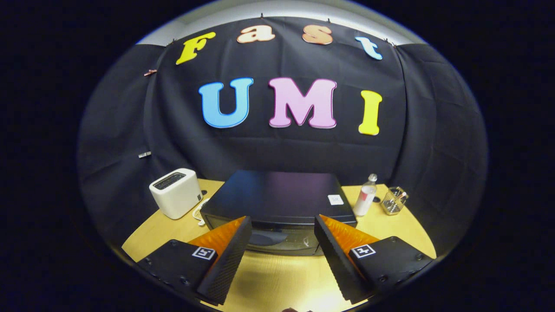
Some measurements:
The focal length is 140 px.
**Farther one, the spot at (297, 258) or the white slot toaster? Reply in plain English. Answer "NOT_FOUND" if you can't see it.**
Farther: the white slot toaster

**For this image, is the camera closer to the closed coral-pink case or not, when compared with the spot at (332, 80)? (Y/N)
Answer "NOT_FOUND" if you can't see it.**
NOT_FOUND

